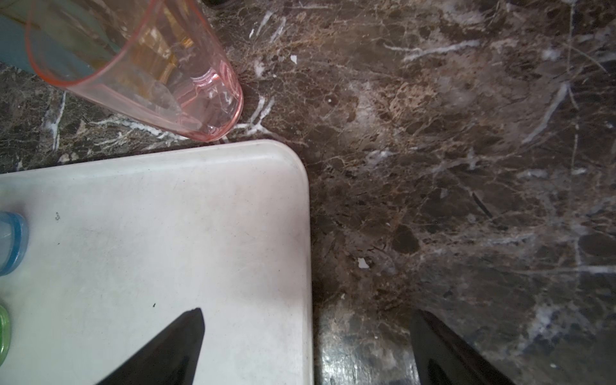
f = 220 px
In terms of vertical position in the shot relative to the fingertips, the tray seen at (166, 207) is further up.
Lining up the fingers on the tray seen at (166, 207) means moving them 118 millimeters to the left and 0 millimeters up.
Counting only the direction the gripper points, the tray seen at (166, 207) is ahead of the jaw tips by 96 millimeters.
